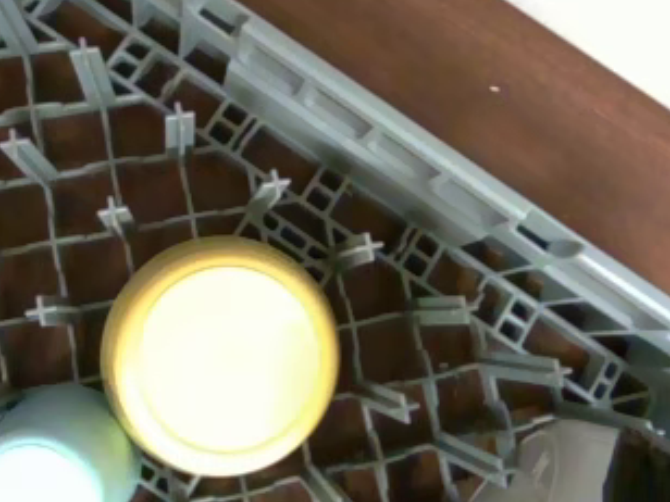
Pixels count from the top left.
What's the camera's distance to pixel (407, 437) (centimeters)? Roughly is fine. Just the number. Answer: 41
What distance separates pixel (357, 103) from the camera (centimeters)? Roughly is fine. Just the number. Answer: 33
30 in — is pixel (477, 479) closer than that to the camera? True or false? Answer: True.
